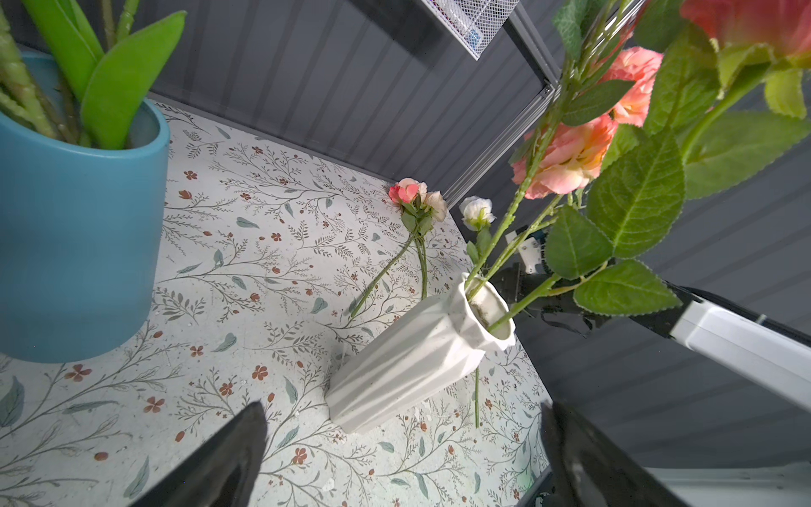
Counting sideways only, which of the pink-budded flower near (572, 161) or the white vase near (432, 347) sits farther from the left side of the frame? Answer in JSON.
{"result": "the pink-budded flower"}

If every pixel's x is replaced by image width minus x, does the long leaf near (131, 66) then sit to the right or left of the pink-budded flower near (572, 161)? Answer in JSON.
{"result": "right"}

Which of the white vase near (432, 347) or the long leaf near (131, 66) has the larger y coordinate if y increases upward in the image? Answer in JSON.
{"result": "the long leaf"}

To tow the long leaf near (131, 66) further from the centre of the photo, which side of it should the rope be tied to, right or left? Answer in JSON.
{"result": "left"}

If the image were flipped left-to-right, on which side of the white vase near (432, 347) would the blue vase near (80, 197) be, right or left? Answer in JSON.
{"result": "right"}

